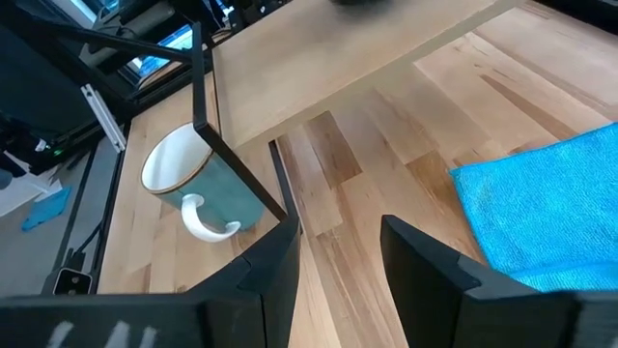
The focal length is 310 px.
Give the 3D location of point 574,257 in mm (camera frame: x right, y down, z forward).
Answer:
(198, 63, 237)

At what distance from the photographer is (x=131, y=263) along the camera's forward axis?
437 millimetres

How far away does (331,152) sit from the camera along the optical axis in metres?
0.406

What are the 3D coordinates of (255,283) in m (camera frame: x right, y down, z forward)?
(-0.012, 0.021, 0.061)

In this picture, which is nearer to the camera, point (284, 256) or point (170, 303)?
point (170, 303)

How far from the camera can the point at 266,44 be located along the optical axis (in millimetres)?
326

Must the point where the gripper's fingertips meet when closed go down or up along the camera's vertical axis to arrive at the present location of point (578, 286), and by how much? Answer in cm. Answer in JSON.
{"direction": "down", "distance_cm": 6.2}

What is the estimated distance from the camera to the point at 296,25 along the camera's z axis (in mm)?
324

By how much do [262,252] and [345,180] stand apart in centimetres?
30.1

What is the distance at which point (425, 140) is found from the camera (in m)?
0.358

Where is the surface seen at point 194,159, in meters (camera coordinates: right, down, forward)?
(-0.133, -0.017, 0.346)

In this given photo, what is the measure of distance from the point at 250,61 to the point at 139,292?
1.056ft

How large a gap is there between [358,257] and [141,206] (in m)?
0.380

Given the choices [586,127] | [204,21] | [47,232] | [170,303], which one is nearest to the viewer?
[170,303]

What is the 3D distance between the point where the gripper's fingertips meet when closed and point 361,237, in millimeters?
220

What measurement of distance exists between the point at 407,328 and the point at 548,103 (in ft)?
1.122

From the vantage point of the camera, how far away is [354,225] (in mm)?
332

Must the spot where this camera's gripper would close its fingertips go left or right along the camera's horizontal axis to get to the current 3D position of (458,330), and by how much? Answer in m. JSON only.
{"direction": "right", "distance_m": 0.017}

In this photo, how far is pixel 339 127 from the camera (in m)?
0.428

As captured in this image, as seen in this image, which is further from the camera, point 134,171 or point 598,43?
point 134,171

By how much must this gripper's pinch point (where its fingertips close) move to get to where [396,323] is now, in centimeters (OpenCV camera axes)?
(5.8, 10.6, 15.4)

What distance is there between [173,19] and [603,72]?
1003 mm

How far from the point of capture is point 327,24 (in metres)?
0.300

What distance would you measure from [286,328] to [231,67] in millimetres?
303

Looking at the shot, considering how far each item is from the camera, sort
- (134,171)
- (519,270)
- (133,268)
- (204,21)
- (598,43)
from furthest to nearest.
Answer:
(204,21)
(134,171)
(133,268)
(598,43)
(519,270)

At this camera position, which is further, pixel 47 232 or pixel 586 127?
pixel 47 232

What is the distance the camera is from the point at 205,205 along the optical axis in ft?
1.074
